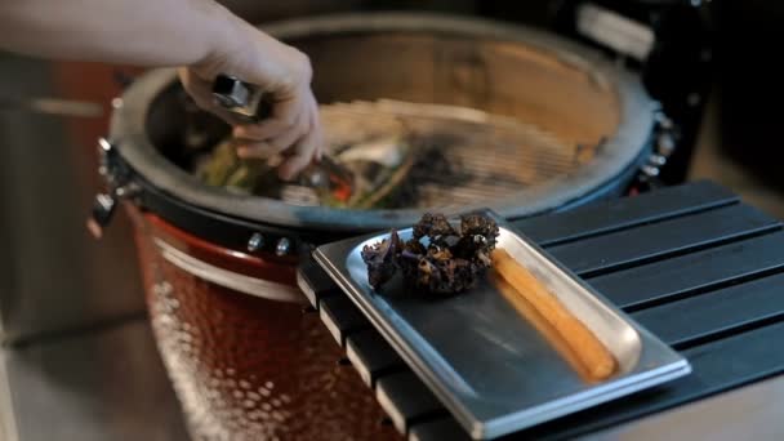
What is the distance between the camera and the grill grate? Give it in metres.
Approximately 1.52 m.
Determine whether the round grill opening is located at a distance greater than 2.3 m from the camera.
no
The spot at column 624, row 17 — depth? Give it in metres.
Roughly 1.48 m from the viewpoint.
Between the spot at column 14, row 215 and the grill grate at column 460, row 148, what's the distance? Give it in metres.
Best guess: 0.60 m.
